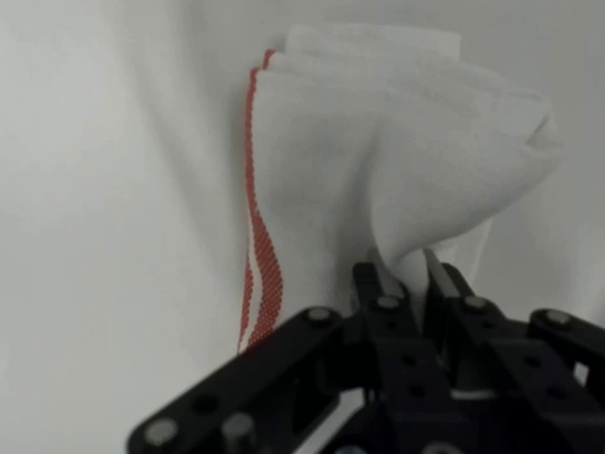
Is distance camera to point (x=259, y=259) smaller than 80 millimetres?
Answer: No.
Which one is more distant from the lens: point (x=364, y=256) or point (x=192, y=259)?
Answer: Point (x=192, y=259).
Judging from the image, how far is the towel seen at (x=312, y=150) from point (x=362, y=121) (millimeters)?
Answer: Roughly 20 millimetres.
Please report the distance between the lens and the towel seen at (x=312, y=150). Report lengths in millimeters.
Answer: Roughly 163 millimetres.
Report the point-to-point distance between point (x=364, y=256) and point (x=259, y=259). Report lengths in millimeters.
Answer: Roughly 41 millimetres.
